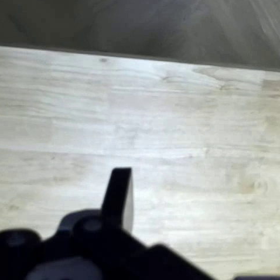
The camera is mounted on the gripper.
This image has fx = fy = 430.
From the look of it, point (154, 118) is five hundred eighty-nine millimetres from the camera.
From point (108, 28) to point (154, 118) it is six hundred eighty-eight millimetres.
The distance from point (276, 137) to point (28, 192) is three hundred sixty-four millimetres.
